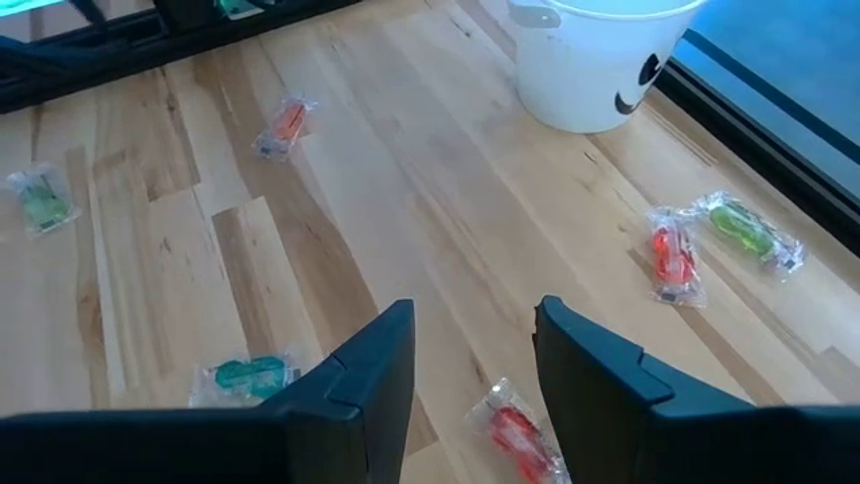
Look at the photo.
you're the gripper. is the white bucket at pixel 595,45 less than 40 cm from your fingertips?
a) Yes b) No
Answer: a) Yes
